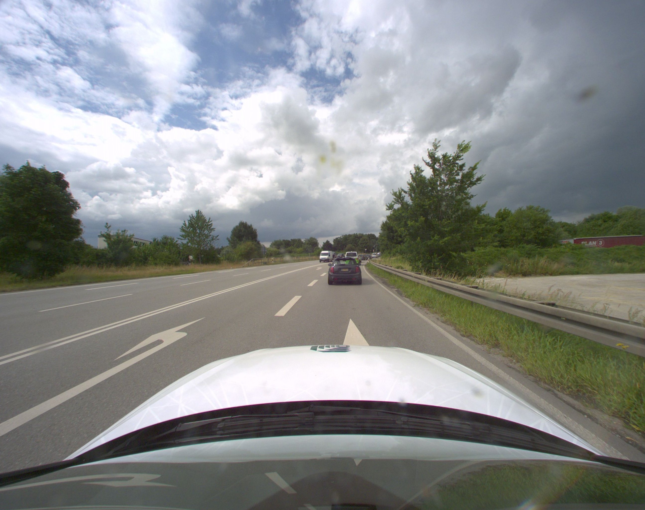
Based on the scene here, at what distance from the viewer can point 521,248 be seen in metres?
34.1

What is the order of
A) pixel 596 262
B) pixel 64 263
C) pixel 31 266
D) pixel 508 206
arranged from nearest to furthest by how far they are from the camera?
pixel 31 266, pixel 64 263, pixel 596 262, pixel 508 206

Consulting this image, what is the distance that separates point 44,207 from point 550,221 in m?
60.8

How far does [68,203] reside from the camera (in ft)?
60.4

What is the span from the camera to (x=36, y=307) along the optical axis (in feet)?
25.2

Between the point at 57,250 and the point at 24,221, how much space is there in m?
2.49

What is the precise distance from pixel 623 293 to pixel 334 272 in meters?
20.8

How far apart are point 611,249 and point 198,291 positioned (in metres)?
50.2

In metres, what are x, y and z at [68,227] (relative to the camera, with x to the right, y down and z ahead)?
(-19.48, -1.95, 18.16)

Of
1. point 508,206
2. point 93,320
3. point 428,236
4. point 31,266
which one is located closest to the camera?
point 93,320

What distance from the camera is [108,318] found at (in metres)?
6.13

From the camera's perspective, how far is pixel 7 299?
9286 mm

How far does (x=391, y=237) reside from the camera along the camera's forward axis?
148ft

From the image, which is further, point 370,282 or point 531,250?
point 531,250

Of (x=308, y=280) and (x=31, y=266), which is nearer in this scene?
(x=308, y=280)

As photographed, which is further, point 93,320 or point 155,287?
point 155,287

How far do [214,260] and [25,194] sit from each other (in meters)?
26.1

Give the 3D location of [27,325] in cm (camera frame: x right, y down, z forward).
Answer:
(-683, 163, 551)

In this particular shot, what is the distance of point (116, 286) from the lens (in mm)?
13220

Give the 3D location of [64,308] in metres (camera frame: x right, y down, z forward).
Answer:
(-8.08, 1.67, 7.43)

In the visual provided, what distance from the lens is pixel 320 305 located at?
729 cm

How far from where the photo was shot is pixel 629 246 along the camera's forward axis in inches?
1325

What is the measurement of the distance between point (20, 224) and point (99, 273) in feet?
25.7
